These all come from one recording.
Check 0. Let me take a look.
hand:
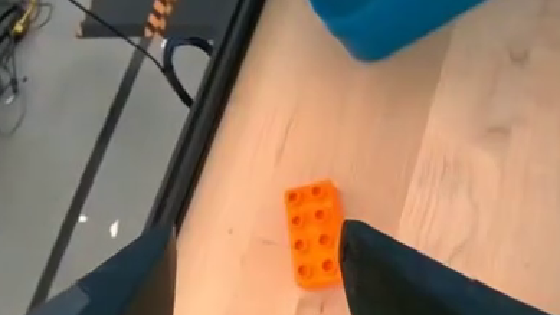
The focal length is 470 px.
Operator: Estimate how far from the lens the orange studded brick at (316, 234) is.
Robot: 0.295 meters
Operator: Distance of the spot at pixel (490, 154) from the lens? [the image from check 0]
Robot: 0.291 meters
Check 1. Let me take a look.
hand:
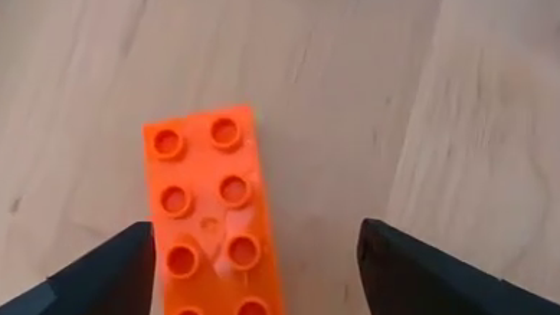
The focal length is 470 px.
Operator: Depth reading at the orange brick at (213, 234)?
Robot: 0.117 meters
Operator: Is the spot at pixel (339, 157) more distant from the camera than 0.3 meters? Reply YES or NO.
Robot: NO
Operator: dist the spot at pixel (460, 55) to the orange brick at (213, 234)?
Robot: 0.091 meters
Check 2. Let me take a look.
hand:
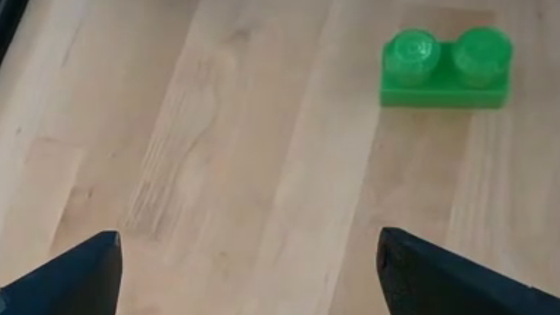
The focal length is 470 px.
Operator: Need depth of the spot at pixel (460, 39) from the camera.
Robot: 0.247 meters
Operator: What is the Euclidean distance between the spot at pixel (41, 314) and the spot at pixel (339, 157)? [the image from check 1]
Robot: 0.098 meters
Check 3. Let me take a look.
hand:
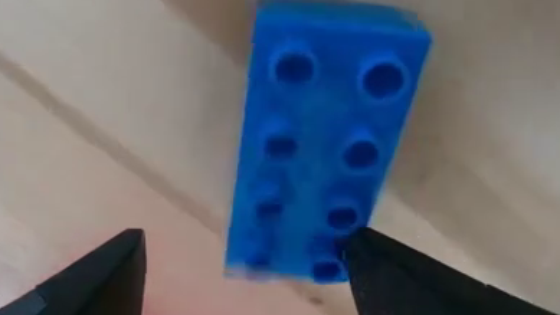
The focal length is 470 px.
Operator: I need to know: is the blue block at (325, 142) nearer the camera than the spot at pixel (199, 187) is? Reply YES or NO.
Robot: YES
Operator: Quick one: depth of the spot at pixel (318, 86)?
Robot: 0.094 meters
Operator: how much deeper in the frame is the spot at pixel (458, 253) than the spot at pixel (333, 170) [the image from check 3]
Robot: 0.030 meters
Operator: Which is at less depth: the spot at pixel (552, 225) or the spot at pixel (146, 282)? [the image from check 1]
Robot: the spot at pixel (146, 282)
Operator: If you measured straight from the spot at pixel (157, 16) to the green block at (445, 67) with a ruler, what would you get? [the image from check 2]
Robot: 0.202 meters
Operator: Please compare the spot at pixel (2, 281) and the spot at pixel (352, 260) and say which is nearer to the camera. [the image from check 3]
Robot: the spot at pixel (352, 260)
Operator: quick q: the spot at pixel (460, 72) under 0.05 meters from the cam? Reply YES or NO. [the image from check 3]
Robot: NO
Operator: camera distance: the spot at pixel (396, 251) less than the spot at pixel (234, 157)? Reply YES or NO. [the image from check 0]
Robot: YES
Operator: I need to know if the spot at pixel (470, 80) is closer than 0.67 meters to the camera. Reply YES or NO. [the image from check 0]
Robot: YES
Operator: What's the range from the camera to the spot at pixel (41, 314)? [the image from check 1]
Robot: 0.060 meters
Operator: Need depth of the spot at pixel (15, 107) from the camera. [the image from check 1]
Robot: 0.148 meters
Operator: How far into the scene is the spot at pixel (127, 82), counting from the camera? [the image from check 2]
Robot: 0.325 meters
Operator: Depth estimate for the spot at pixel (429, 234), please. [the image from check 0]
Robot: 0.288 meters
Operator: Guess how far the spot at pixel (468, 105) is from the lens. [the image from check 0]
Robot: 0.307 meters
